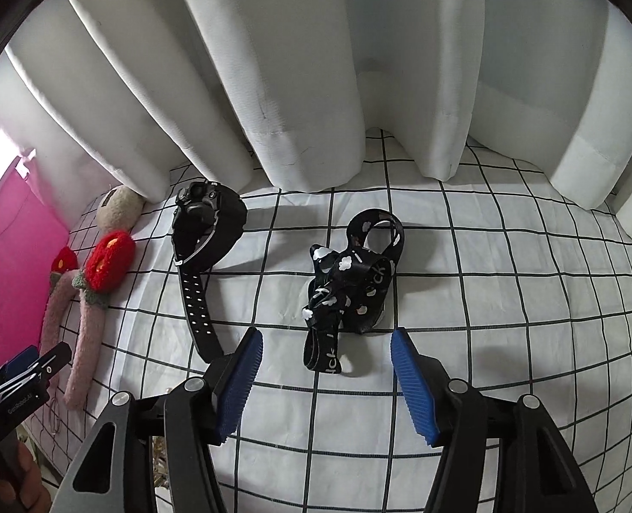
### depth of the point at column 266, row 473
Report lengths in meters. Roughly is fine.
Around 0.12 meters.

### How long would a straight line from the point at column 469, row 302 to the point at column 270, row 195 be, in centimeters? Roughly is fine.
Around 18 centimeters.

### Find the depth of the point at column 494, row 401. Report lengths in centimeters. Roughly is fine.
Around 6 centimeters.

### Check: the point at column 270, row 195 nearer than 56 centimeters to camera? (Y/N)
Y.

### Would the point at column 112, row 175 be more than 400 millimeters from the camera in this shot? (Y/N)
N.

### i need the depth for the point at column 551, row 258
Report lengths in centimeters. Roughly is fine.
Around 15 centimeters.

